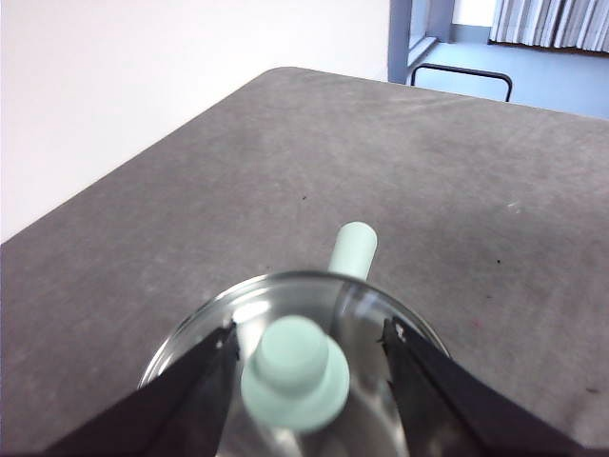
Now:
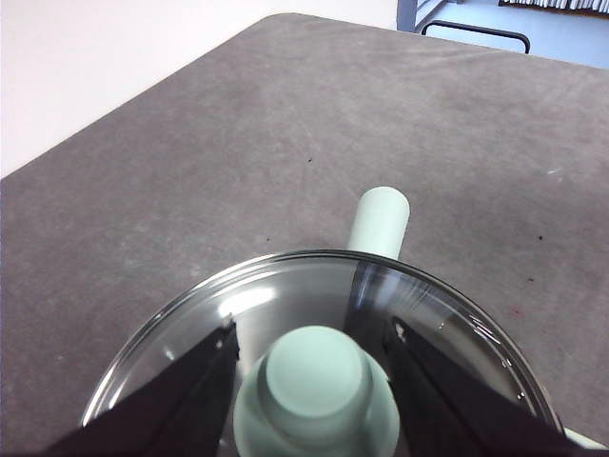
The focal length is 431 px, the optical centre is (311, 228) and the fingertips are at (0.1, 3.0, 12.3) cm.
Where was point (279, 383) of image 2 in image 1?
[271, 351]
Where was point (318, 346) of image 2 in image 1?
[295, 328]
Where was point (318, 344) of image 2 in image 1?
[295, 327]
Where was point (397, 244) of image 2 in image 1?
[366, 268]
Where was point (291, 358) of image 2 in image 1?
[277, 334]
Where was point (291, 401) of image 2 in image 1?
[278, 361]
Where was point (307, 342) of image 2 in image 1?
[288, 324]
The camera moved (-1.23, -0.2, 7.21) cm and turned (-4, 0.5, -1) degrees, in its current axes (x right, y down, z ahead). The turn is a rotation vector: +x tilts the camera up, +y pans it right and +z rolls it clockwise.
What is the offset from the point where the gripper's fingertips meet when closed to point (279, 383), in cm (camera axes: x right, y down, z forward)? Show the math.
Same point in image 1: (271, 351)
Lens distortion: small
Without the rotation = (271, 351) rotated by (4, -0.5, 1) degrees = (266, 318)
Parallax in y = 318 - 383 = -65 px
Pixels from centre = 318 - 228 = 90 px
Depth = (focal length * move down - pixels from centre * move ahead) / parallax = (431 * (-0.2) - 90 * 7.21) / (-65) = (-86.2 - 648.9) / (-65) = -735.1 / (-65) = 11.3 cm
Right of the camera = (x - centre x) * depth / focal length = (279 - 311) * 11.3 / 431 = -0.8 cm
Down from the camera = (y - centre y) * depth / focal length = (383 - 228) * 11.3 / 431 = 4.1 cm
From the fingertips = (right, down, depth) - fingertips = (-0.8, 4.1, 11.3) - (0.1, 3.0, 12.3) = (-0.9, 1.1, -1.0) cm
Between the fingers? yes
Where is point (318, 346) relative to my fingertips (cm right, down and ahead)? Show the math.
Same point in image 1: (295, 328)
Lens distortion: small
Without the rotation = (295, 328) rotated by (4, -0.5, 1) degrees = (290, 296)
Parallax in y = 296 - 346 = -50 px
Pixels from centre = 296 - 228 = 68 px
Depth = (focal length * move down - pixels from centre * move ahead) / parallax = (431 * (-0.2) - 68 * 7.21) / (-50) = (-86.2 - 490.28) / (-50) = -576.48 / (-50) = 11.5 cm
Right of the camera = (x - centre x) * depth / focal length = (318 - 311) * 11.5 / 431 = 0.2 cm
Down from the camera = (y - centre y) * depth / focal length = (346 - 228) * 11.5 / 431 = 3.1 cm
From the fingertips = (right, down, depth) - fingertips = (0.2, 3.1, 11.5) - (0.1, 3.0, 12.3) = (0.1, 0.1, -0.8) cm
Between the fingers? yes
